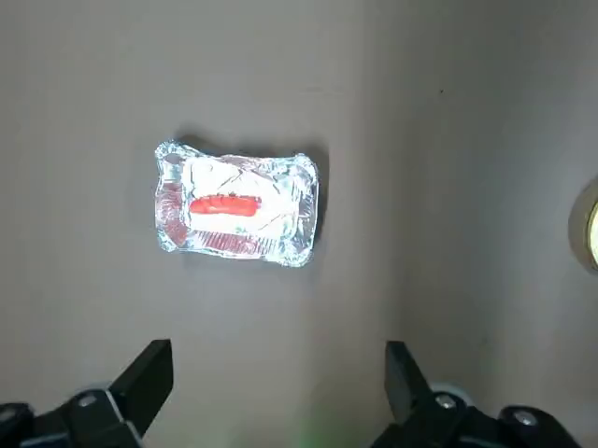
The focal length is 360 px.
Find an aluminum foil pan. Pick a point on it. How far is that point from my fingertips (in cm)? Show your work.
Where the fingertips would meet: pixel (281, 346), depth ≈ 15.6 cm
Aluminum foil pan: pixel (237, 205), depth ≈ 52.4 cm
Ahead = object depth - fingertip depth = 52.4 - 15.6 = 36.8 cm
Right of the fingertips ≈ -8.2 cm
Down from the fingertips ≈ -8.4 cm
Total distance = √(ahead² + right² + down²) = √(36.8² + (-8.2)² + (-8.4)²) = 38.6 cm
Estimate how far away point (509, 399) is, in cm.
59.2
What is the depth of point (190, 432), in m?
0.64
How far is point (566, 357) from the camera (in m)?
0.57
